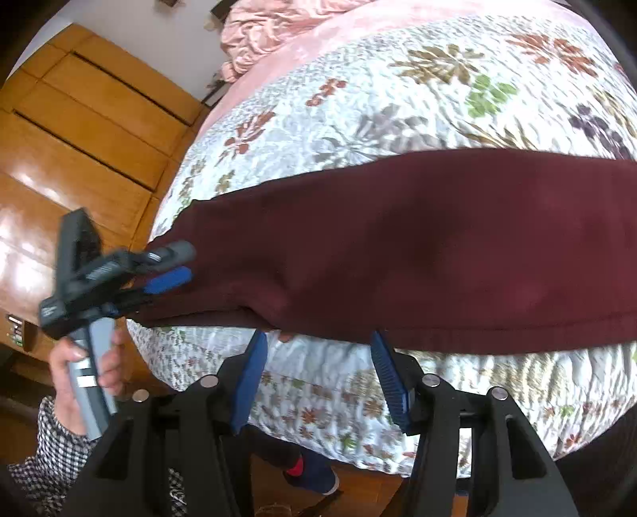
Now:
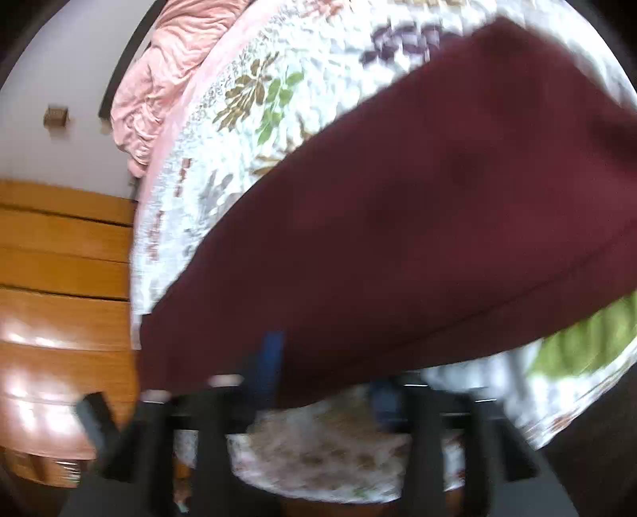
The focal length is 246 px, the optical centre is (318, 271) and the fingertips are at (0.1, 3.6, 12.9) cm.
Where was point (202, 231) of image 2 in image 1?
[365, 148]
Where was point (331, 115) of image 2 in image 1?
[547, 143]
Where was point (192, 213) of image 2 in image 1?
[344, 127]
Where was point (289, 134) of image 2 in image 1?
[508, 129]
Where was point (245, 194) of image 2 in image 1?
[464, 146]
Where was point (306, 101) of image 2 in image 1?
[523, 115]
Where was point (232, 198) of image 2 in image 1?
[425, 138]
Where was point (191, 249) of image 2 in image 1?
[334, 157]
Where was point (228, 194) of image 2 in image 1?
[420, 133]
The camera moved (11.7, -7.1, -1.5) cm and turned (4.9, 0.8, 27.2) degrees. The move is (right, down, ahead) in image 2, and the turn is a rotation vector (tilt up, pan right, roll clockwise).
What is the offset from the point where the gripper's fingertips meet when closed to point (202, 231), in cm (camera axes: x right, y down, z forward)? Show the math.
Same point in image 1: (365, 148)
Lens distortion: too large to triangulate
Depth ≈ 25.7 cm
Right of the camera ≈ -13.3 cm
Down from the camera ≈ -4.5 cm
From the fingertips = (right, down, depth) − fingertips = (-13.3, -4.5, 25.7) − (0.1, 3.6, 12.9) = (-13.4, -8.1, 12.8) cm
Would the fingertips close on that exact spot? no
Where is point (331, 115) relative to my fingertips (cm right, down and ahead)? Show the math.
Same point in image 1: (547, 143)
Lens distortion: too large to triangulate
Depth ≈ 14.7 cm
Right of the camera ≈ 0.9 cm
Down from the camera ≈ -10.9 cm
From the fingertips = (right, down, depth) − fingertips = (0.9, -10.9, 14.7) − (0.1, 3.6, 12.9) = (0.8, -14.5, 1.8) cm
Would the fingertips close on that exact spot? no
